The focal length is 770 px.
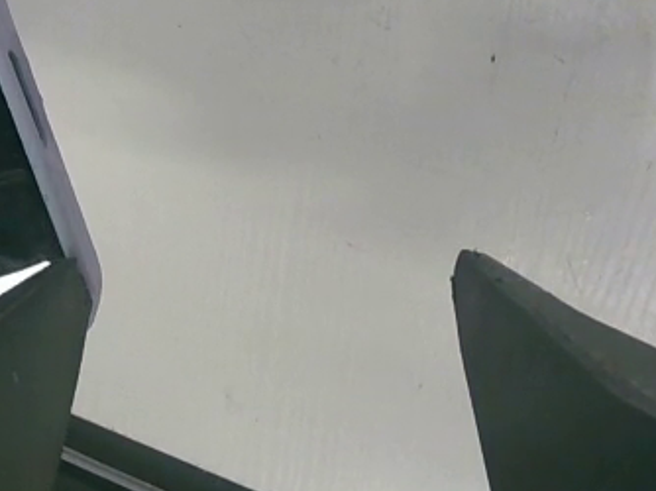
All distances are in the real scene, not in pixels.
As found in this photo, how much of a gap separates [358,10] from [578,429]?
232mm

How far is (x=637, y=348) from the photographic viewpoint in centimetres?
9.8

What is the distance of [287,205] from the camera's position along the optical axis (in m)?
0.328

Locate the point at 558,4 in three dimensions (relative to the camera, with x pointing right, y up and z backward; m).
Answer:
(0.082, 0.085, -0.270)

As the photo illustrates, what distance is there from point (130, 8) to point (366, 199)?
13.5 cm

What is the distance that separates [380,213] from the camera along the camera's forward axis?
0.314 metres

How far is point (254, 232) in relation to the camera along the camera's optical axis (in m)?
0.337

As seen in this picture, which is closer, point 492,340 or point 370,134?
point 492,340

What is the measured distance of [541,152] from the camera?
28.7 centimetres

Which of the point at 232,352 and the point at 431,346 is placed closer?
the point at 431,346

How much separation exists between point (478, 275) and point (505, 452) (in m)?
0.032

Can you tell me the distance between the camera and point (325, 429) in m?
0.352

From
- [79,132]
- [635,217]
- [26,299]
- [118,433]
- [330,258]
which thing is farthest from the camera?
[118,433]

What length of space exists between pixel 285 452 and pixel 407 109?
0.170 meters

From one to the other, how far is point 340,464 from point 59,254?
240 mm

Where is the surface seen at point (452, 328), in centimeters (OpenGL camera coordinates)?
(5.0, -3.3, -31.8)

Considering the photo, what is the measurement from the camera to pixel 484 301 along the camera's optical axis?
0.131 meters

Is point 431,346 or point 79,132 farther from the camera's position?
point 79,132

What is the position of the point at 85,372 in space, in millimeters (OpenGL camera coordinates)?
(-125, -65, -394)

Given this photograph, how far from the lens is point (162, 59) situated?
330 millimetres

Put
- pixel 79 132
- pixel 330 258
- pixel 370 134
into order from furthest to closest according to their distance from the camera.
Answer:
pixel 79 132
pixel 330 258
pixel 370 134

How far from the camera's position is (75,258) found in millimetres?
142
